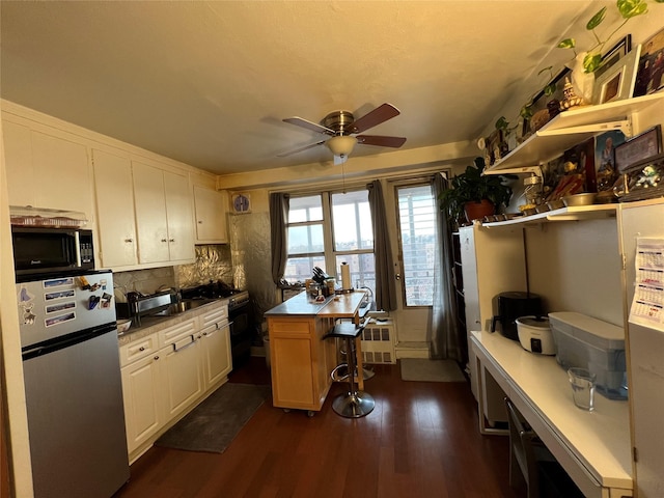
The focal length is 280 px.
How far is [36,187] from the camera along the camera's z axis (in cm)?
184

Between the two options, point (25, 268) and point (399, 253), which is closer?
point (25, 268)

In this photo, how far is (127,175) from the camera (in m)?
2.52

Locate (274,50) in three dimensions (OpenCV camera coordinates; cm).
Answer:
(-30, -103, 144)

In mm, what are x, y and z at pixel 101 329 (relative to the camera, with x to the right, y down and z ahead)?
(-1442, 502, 1738)

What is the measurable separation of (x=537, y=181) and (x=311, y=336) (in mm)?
1975

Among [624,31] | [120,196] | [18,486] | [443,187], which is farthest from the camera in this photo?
[443,187]

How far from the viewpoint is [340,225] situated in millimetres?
3867

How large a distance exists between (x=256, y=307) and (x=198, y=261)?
3.28 ft

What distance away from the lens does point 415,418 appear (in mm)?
2359

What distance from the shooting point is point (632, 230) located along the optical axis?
831 millimetres

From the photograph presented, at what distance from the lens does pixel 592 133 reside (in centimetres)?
133

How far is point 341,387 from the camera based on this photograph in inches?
115

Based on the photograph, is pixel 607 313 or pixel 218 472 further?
pixel 218 472

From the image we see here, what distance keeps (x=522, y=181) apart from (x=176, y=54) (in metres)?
2.50

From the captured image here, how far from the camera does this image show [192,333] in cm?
268

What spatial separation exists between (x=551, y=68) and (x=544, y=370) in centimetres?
177

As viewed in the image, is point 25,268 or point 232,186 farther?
point 232,186

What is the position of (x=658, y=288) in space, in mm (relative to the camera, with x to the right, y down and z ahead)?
(870, 107, 742)

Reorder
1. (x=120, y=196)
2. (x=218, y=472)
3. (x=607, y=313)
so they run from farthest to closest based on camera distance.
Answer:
(x=120, y=196)
(x=218, y=472)
(x=607, y=313)

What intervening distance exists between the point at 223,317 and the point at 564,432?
301cm

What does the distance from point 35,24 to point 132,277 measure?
217cm

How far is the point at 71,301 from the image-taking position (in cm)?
158
